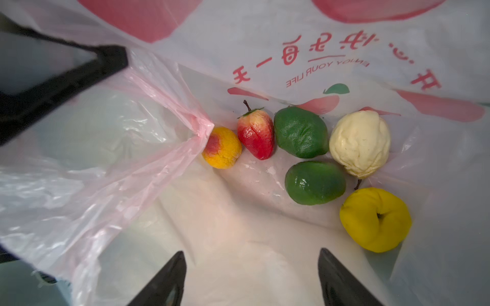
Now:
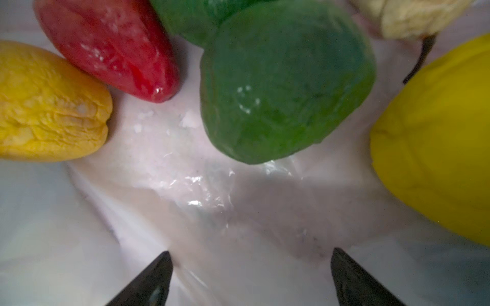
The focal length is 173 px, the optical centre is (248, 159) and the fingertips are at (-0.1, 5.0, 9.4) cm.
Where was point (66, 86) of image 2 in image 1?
[237, 147]
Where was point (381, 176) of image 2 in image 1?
[340, 216]
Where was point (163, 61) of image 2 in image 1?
[270, 149]
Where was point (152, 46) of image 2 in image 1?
[270, 144]
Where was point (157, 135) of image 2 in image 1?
[254, 171]
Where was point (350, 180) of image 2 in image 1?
[330, 215]
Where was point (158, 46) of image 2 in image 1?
[271, 145]
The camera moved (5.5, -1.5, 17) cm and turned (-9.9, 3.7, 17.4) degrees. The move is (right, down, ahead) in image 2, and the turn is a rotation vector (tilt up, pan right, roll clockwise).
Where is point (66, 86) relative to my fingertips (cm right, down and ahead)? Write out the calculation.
In image 1: (237, 147)
Lens distortion: small
Corrected for the turn = (237, 147) rotated by (9.9, -3.7, -17.4) degrees = (218, 122)
Shift in x = 218 − 66 = 152 px
Pixels from centre = 218 − 248 = -30 px
Depth = (focal length × move right − pixels from centre × move ahead) ÷ shift = (173 × 5.5 − (-30) × 17) ÷ 152 = (951.5 − (-510)) ÷ 152 = 1461.5 ÷ 152 = 9.6 cm
Right of the camera ≈ -10.2 cm
Down from the camera ≈ -3.8 cm
From the fingertips = (right, down, depth) − fingertips = (-10.2, -3.8, 9.6) − (-0.1, 5.0, 9.4) = (-10.1, -8.8, 0.2) cm
Between the fingers? no
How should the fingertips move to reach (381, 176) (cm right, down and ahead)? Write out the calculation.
In image 1: (340, 216)
Lens distortion: small, but non-square pixels can throw off triangulation
Depth ≈ 8.8 cm
Right of the camera = (x − centre x) × depth ÷ focal length = (381 − 248) × 8.8 ÷ 173 = 6.8 cm
Down from the camera = (y − centre y) × depth ÷ focal length = (176 − 159) × 8.8 ÷ 173 = 0.9 cm
From the fingertips = (right, down, depth) − fingertips = (6.8, 0.9, 8.8) − (-0.1, 5.0, 9.4) = (6.9, -4.1, -0.6) cm
Between the fingers? no
